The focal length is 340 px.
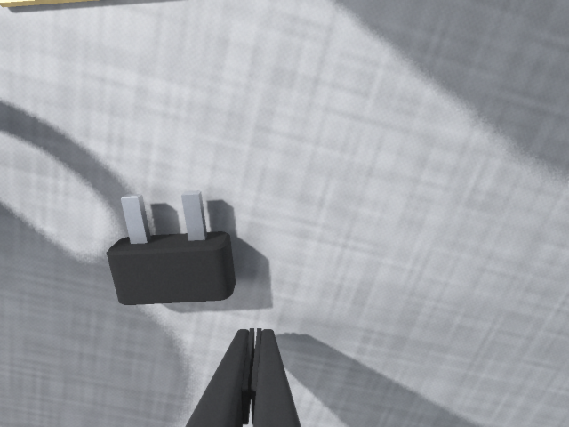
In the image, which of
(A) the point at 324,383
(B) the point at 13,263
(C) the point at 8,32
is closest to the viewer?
(C) the point at 8,32

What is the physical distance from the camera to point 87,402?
6.60 inches

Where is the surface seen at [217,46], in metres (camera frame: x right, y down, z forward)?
(-0.023, -0.057, 0.116)

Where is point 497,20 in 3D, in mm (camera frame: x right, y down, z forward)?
(71, -64, 113)

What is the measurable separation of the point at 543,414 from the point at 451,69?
0.574 feet

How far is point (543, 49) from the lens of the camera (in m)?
0.116

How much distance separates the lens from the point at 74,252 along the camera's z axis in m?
0.141

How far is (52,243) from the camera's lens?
0.458 ft

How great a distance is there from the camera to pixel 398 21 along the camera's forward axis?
0.113 meters

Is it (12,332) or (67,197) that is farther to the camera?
(12,332)

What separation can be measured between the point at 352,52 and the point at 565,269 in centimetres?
12.7

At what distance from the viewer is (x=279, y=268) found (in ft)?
0.471

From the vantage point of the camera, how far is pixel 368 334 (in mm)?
154

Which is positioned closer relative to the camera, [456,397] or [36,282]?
[36,282]

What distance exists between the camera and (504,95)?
121mm

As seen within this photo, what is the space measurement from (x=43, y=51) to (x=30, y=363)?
138 millimetres

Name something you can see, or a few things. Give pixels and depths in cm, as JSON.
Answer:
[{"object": "charger", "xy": [171, 258], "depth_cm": 12.4}]

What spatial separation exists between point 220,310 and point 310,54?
0.360 feet
